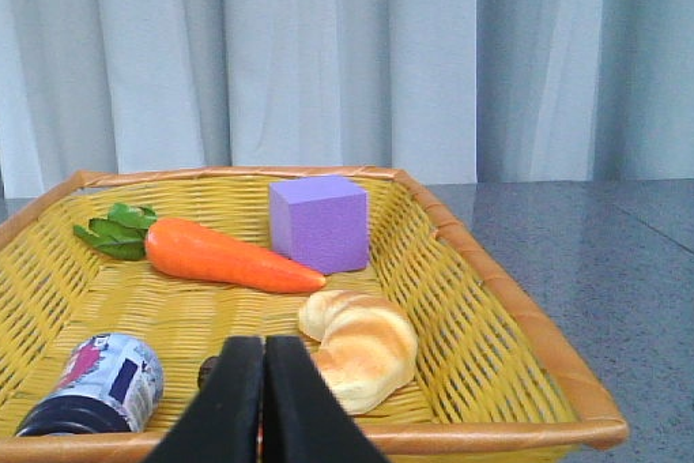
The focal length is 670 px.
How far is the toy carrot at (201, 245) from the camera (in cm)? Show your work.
True size ~ 3.9 cm
Edge pixels: (192, 278), (207, 228)
Size in the image = sqrt((207 - 192)**2 + (278 - 228)**2) = 52 px
Distance = focal length * true size / size in the image = 670 * 3.9 / 52 = 50.2 cm
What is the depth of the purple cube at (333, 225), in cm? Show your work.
True size ~ 7.3 cm
Edge pixels: (271, 225), (368, 225)
Size in the image = 368 - 271 = 97 px
Distance = focal length * true size / size in the image = 670 * 7.3 / 97 = 50.4 cm
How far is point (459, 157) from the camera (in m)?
0.751
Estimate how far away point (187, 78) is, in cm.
71.8
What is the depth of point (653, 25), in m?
0.699
